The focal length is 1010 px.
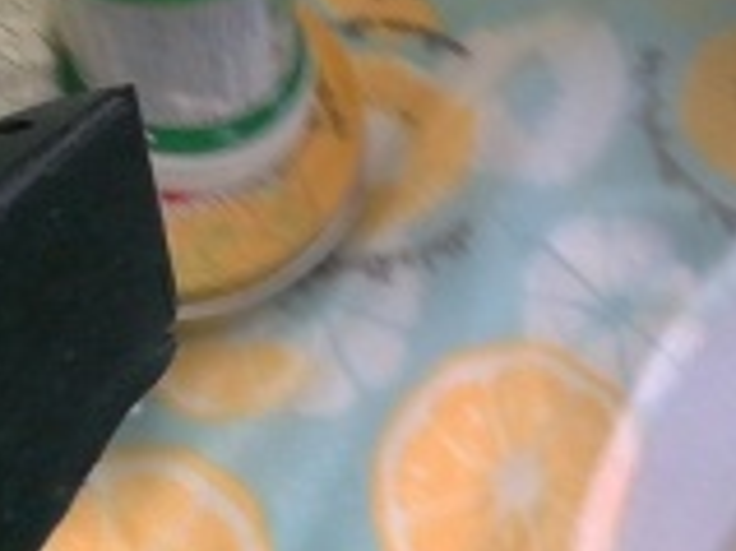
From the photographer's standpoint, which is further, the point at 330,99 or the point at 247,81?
the point at 330,99

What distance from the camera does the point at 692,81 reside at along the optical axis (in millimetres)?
213

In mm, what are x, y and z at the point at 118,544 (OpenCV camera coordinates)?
(-39, 43, 175)

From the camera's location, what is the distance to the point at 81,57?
15.2cm

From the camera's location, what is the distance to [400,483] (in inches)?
7.28

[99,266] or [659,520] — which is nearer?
[99,266]

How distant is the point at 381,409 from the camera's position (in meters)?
0.190

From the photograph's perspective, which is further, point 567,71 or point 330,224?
point 567,71

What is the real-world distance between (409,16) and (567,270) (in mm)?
70

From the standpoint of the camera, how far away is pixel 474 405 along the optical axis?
19.1 cm

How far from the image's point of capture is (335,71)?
7.61 inches

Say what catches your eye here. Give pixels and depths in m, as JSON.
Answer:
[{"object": "bottle", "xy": [173, 16], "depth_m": 0.137}]

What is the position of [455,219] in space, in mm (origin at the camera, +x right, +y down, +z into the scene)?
(19, -12, 206)

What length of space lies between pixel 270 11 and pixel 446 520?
93 millimetres

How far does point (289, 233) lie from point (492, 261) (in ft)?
0.148

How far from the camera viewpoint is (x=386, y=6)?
0.751 ft

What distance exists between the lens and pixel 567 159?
0.213 meters

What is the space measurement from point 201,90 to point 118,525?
73 millimetres
